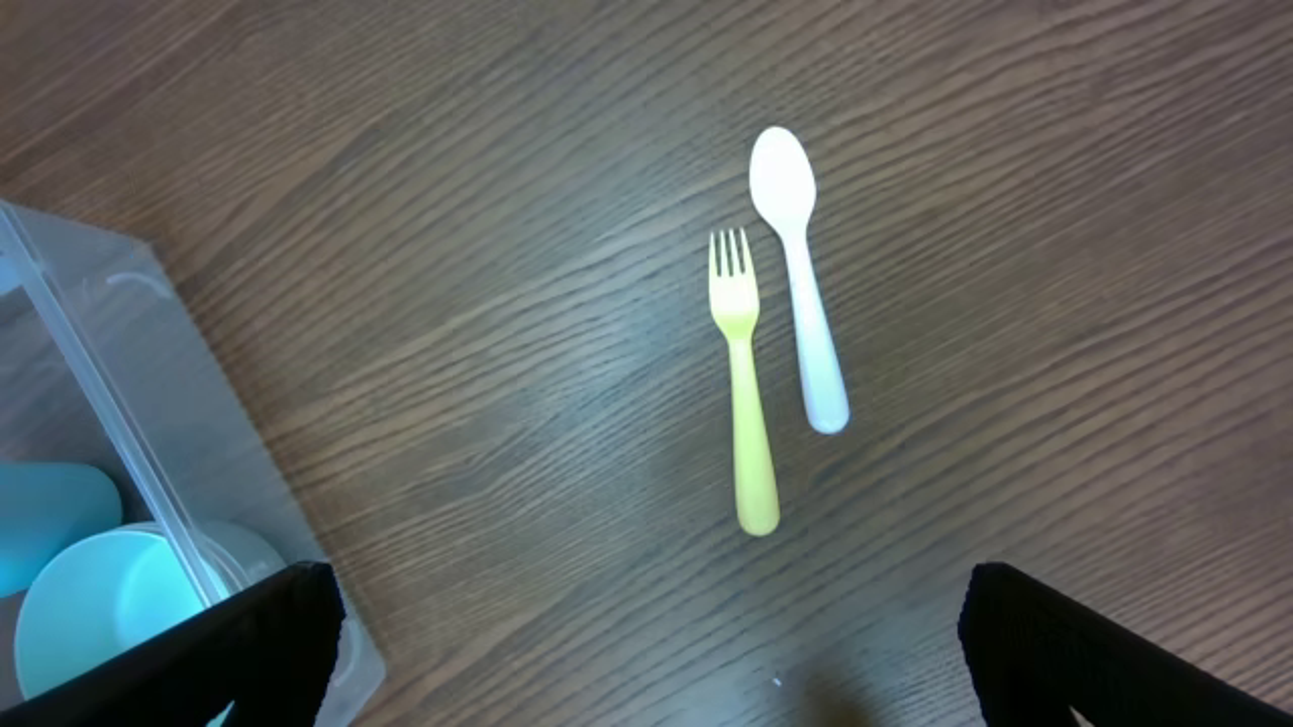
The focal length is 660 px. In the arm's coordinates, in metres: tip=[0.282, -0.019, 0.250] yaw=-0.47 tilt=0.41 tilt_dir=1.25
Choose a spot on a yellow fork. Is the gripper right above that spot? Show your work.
Yellow fork: at (734, 289)
Where the gripper would land: (673, 416)
Gap right in the image ≈ 0.031 m
Gap up in the image ≈ 0.069 m
Image right, in the arm's axes = (cos(yaw), sin(yaw)) = (cos(-0.47), sin(-0.47)) = (0.892, -0.453)
Image up, in the arm's axes = (-sin(yaw), cos(yaw)) = (0.453, 0.892)
Move = gap right × image right + gap up × image up = 0.031 × (0.892, -0.453) + 0.069 × (0.453, 0.892) = (0.059, 0.048) m
Target = tip + move = (0.282, -0.019) + (0.059, 0.048) = (0.341, 0.029) m
Length of the move = √(0.059² + 0.048²) = 0.076 m
Lined up (within 0.02 m)? 0.076 ≥ 0.02, so no
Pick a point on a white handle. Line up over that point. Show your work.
White handle: at (819, 362)
Where the gripper would land: (673, 416)
Gap right in the image ≈ 0.075 m
Gap up in the image ≈ 0.030 m
Image right, in the arm's axes = (cos(yaw), sin(yaw)) = (cos(-0.47), sin(-0.47)) = (0.892, -0.453)
Image up, in the arm's axes = (-sin(yaw), cos(yaw)) = (0.453, 0.892)
Move = gap right × image right + gap up × image up = 0.075 × (0.892, -0.453) + 0.030 × (0.453, 0.892) = (0.080, -0.007) m
Target = tip + move = (0.282, -0.019) + (0.080, -0.007) = (0.362, -0.026) m
Length of the move = √(0.080² + (-0.007)²) = 0.080 m
Lined up to begin with (within 0.02 m)? 0.080 ≥ 0.02, so no
